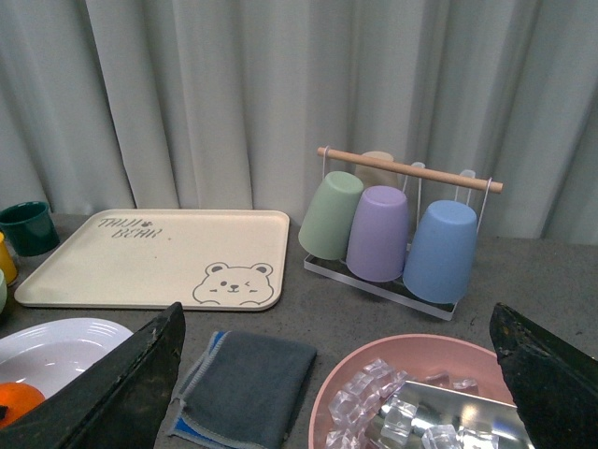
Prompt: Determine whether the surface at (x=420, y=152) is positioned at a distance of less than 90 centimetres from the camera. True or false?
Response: True

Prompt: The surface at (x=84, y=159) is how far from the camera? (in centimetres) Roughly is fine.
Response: 67 centimetres

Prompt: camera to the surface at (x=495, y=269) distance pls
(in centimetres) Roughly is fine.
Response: 58 centimetres

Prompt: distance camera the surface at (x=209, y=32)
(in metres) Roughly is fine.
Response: 0.53 metres

